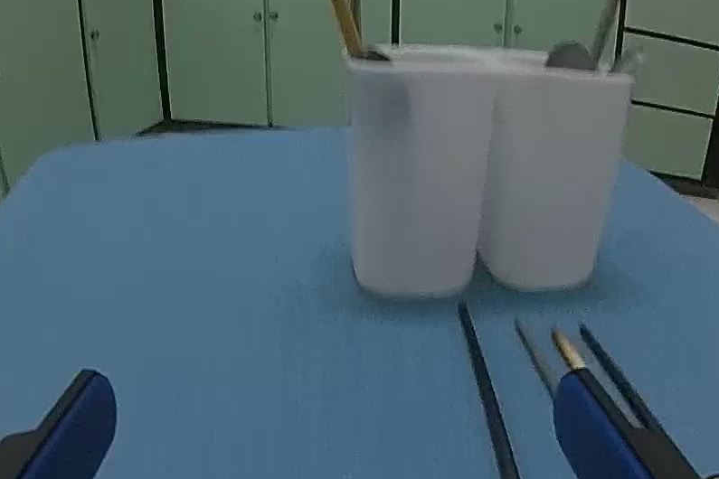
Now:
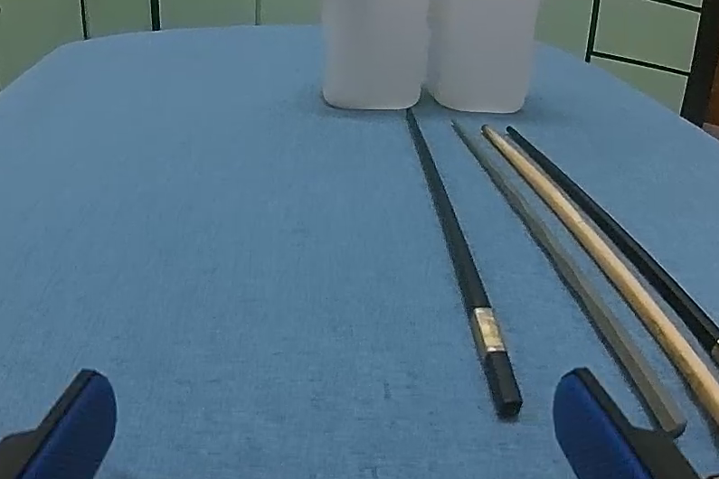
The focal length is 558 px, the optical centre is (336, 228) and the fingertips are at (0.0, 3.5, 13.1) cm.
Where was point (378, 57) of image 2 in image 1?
[423, 231]
